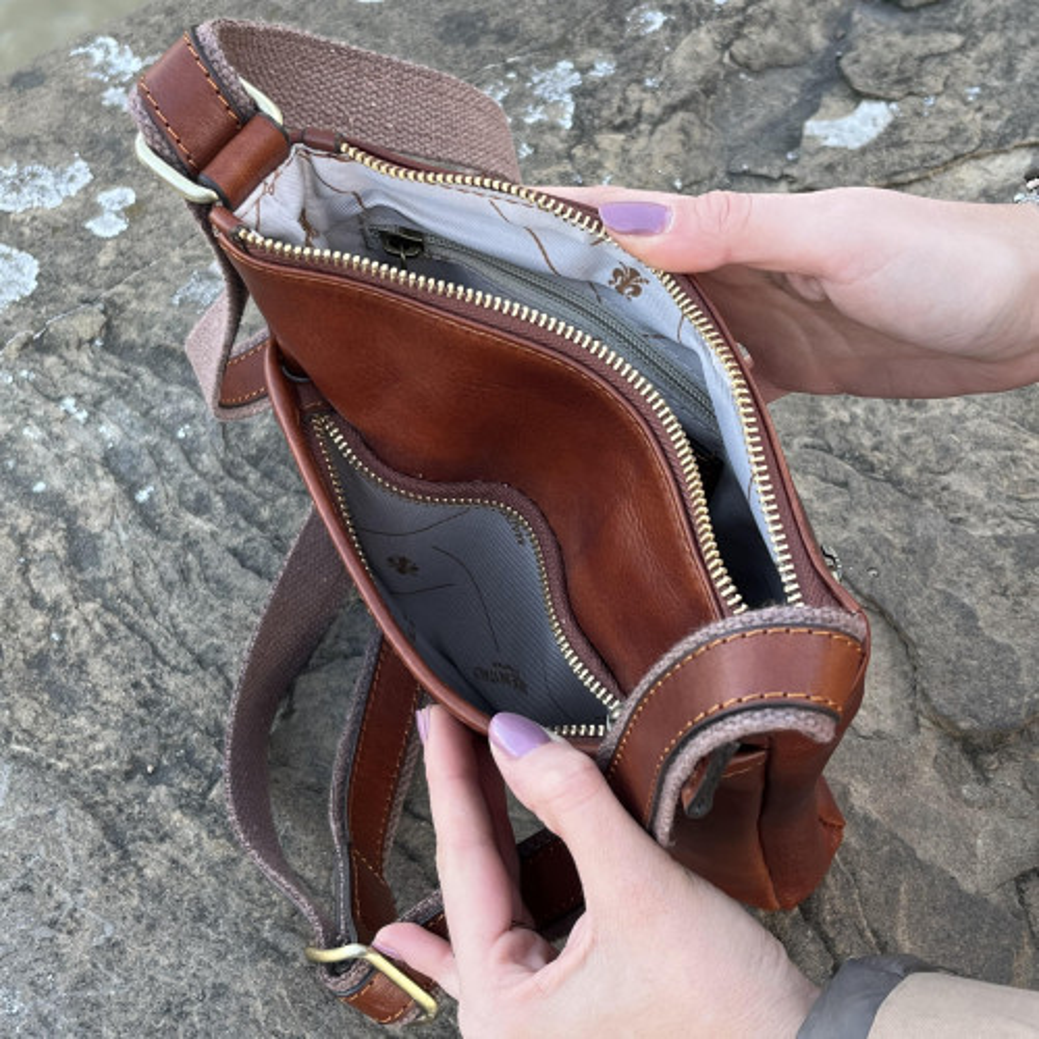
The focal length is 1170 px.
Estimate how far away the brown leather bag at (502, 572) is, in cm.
36.8
